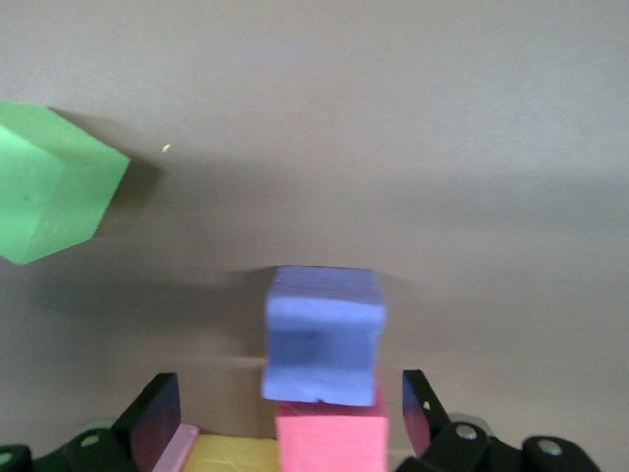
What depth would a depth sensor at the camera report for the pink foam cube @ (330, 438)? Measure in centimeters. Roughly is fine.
Around 20 centimetres.

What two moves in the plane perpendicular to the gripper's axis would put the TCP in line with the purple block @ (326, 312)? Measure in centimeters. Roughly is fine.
2 centimetres to the right, 2 centimetres up.

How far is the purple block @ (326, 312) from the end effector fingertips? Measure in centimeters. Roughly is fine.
Around 4 centimetres.

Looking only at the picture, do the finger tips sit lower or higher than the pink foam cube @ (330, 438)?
Higher.

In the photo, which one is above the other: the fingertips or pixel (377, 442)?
The fingertips.

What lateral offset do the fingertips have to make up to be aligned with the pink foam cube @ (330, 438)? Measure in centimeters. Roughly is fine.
2 centimetres to the right.

